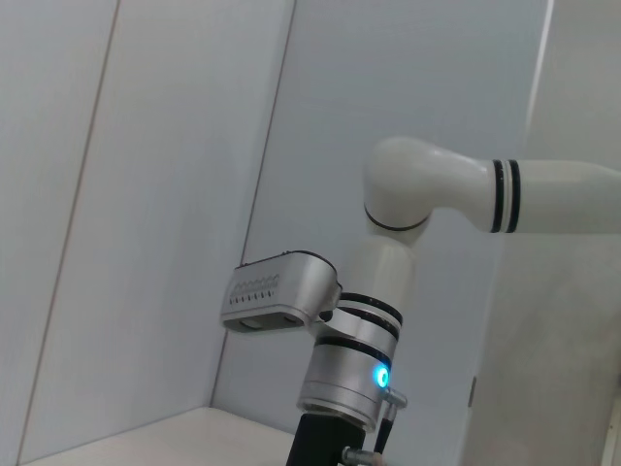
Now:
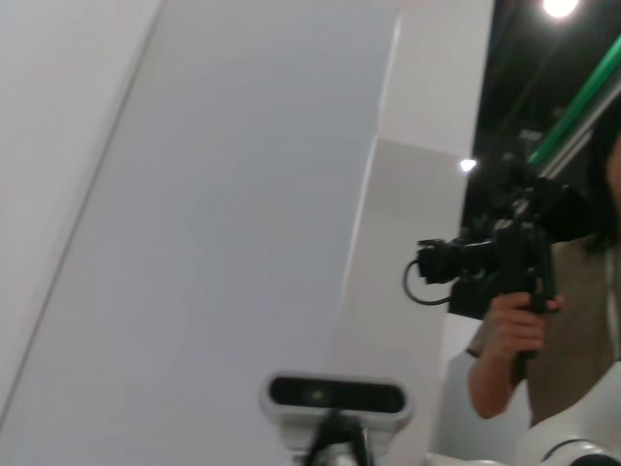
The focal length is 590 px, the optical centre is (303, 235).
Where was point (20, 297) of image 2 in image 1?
[243, 164]
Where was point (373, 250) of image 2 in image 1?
[578, 80]
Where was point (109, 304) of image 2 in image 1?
[311, 163]
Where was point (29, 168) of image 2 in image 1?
[232, 54]
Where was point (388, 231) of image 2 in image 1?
[596, 55]
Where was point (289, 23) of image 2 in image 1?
out of view
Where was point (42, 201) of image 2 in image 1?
[246, 81]
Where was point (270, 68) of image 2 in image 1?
out of view
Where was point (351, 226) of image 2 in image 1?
[534, 62]
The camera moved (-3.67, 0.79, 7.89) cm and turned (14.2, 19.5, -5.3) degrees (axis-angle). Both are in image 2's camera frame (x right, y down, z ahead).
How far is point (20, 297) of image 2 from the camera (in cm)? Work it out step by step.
Match in image 1: (243, 164)
Lens distortion: small
Corrected for the turn = (243, 164) rotated by (-14.2, -19.5, 5.3) degrees = (24, 297)
Shift in x = 24 - 20 = 4 px, too small to triangulate
Estimated depth ≈ 70.6 cm
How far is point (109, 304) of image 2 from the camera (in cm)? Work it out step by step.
Match in image 1: (311, 163)
Lens distortion: small
Corrected for the turn = (311, 163) rotated by (-14.2, -19.5, 5.3) degrees = (102, 303)
Shift in x = 102 - 109 = -7 px, too small to triangulate
Estimated depth ≈ 76.0 cm
